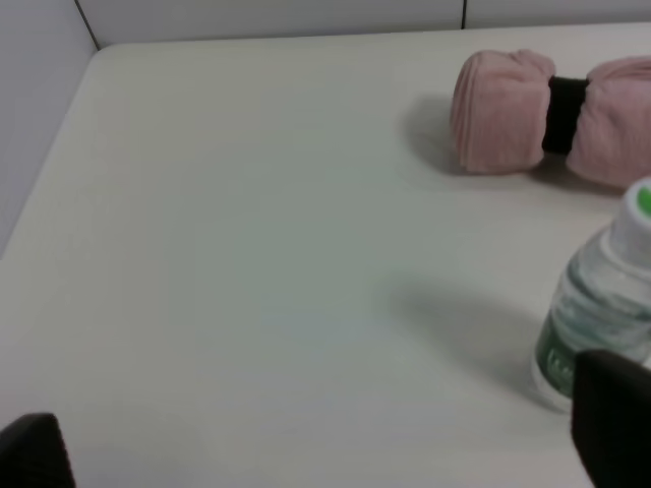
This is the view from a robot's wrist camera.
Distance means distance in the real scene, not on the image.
**Measure the straight-line distance from the spot at (229, 463) to the spot at (411, 329). Answer in a sentence.**
The distance of the spot at (229, 463) from the spot at (411, 329) is about 162 millimeters.

**Please tell me the depth of the pink rolled towel as seen from the camera. Answer in a sentence.**
The image puts the pink rolled towel at a depth of 504 millimeters.

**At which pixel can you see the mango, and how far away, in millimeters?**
There isn't a mango in this view.

